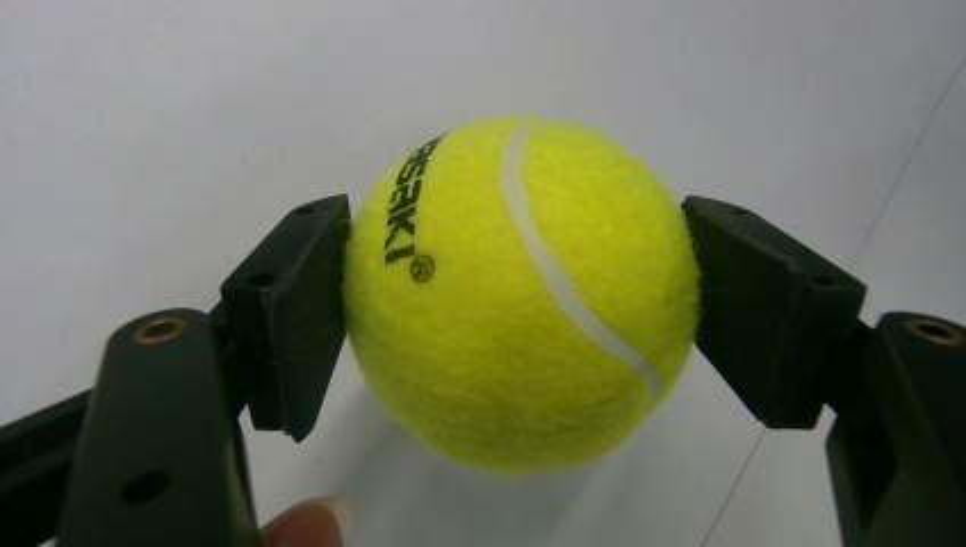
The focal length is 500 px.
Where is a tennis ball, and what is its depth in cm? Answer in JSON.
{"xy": [520, 267], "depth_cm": 6.2}
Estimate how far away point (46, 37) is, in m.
0.17
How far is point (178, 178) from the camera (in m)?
0.16
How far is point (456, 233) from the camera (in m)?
0.06
